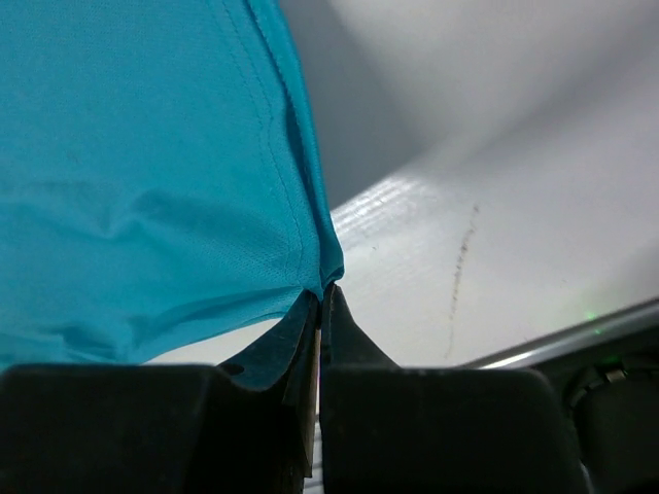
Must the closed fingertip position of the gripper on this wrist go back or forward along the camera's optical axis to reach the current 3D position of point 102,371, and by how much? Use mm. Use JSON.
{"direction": "back", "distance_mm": 115}

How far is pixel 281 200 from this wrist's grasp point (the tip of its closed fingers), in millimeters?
67

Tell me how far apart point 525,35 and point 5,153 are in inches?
10.27

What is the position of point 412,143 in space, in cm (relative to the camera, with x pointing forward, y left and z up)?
(17.8, -3.3, 4.5)

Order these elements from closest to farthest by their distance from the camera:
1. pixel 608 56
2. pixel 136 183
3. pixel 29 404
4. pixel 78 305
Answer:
pixel 29 404 → pixel 608 56 → pixel 136 183 → pixel 78 305

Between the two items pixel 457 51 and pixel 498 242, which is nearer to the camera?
pixel 457 51

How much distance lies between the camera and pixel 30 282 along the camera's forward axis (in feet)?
0.873

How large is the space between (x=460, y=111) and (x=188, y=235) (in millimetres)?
149

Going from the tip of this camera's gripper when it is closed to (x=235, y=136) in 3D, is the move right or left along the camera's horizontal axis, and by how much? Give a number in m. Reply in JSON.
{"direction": "left", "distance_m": 0.042}

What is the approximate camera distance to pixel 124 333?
0.273 meters

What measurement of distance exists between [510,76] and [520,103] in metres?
0.011

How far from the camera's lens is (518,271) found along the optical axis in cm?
19.7

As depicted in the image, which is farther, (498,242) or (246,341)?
(246,341)

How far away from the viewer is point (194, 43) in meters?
0.171

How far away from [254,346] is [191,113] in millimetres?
137

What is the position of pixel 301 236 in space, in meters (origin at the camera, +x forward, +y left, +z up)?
(0.204, 0.018, 0.004)

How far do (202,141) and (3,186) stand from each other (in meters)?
0.133

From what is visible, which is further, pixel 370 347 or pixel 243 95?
pixel 243 95

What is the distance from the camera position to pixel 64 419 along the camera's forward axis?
0.031 metres

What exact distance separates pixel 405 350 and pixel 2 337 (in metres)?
0.297

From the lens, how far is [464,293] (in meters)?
0.212

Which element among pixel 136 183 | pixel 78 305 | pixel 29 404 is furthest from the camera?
pixel 78 305

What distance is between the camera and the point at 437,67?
160 millimetres

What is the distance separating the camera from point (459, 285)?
0.210 m

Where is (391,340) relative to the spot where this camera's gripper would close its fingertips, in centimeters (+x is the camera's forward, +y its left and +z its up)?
(9.2, -3.7, -3.8)

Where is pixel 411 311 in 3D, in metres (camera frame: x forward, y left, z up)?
(0.226, -0.041, -0.037)

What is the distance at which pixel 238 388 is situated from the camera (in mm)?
42
